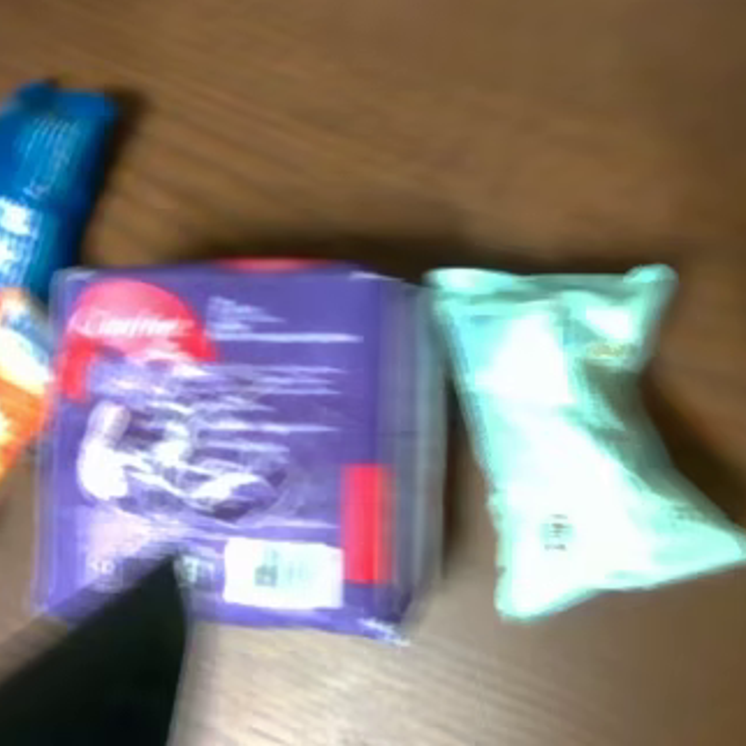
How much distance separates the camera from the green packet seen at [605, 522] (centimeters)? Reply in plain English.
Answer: Looking through the camera, the green packet seen at [605, 522] is about 24.2cm away.
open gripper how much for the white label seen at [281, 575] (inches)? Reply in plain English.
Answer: The white label seen at [281, 575] is roughly 0.8in across.
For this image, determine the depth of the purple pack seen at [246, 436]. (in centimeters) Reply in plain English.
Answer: In this image, the depth of the purple pack seen at [246, 436] is roughly 24.1cm.
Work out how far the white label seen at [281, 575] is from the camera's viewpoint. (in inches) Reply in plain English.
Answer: In camera coordinates, the white label seen at [281, 575] has a depth of 9.3in.
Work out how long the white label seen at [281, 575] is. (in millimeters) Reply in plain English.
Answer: The real-world length of the white label seen at [281, 575] comes to approximately 38mm.
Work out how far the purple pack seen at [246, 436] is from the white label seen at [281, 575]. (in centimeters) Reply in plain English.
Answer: Measured in 3D, the distance from the purple pack seen at [246, 436] to the white label seen at [281, 575] is 4.5cm.
